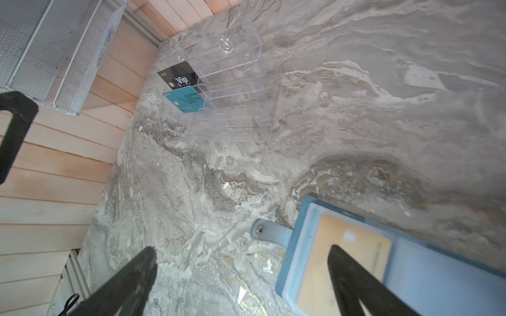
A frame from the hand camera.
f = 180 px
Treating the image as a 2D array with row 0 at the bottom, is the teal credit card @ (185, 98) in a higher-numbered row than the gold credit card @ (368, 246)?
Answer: yes
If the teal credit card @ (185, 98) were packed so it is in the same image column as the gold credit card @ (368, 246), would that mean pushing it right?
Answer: yes
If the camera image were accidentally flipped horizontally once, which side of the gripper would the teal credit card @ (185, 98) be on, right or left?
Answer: right
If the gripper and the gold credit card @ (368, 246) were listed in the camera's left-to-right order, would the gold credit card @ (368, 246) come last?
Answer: yes
